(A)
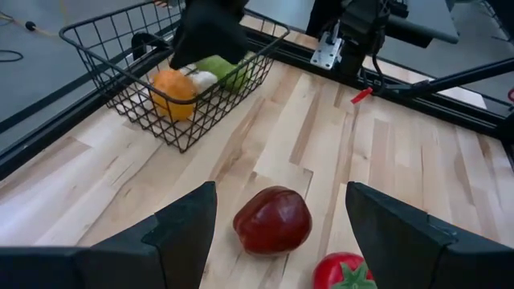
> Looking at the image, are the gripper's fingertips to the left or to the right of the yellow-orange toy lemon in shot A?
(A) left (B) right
(B)
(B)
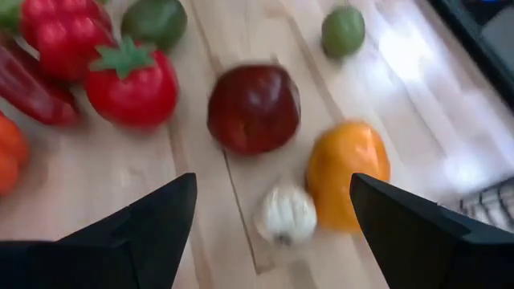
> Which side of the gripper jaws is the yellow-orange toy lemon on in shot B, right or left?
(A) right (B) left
(A)
